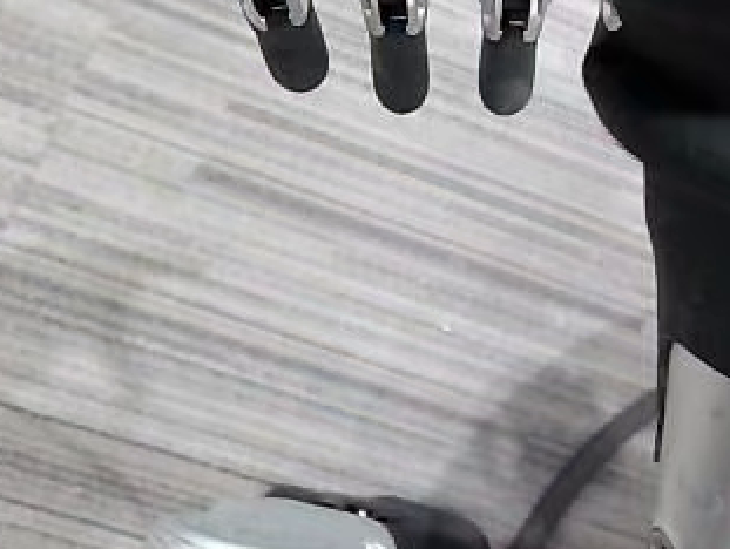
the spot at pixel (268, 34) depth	18 centimeters
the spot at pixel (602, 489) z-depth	58 centimeters
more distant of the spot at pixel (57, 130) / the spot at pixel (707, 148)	the spot at pixel (57, 130)
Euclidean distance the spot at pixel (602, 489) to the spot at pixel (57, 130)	55 centimeters
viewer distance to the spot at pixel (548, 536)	57 centimeters
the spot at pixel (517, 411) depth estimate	60 centimeters
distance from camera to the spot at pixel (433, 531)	57 centimeters
